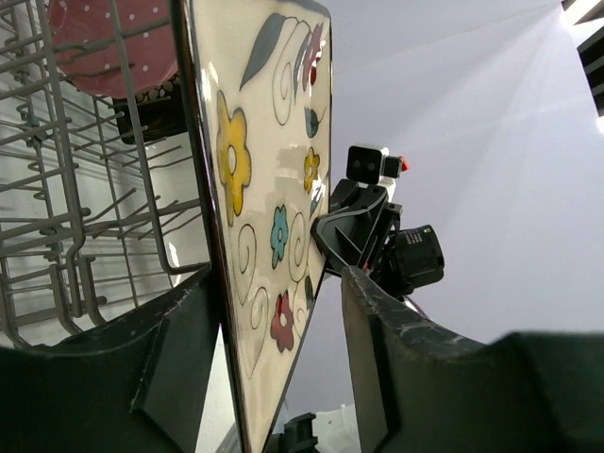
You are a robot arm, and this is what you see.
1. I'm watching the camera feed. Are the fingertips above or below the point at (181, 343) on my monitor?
above
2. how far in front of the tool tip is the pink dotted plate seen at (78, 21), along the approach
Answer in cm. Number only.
36.9
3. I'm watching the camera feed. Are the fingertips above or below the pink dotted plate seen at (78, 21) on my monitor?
below
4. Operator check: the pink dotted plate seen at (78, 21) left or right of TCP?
left
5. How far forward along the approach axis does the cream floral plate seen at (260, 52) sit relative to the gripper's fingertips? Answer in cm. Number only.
6.6
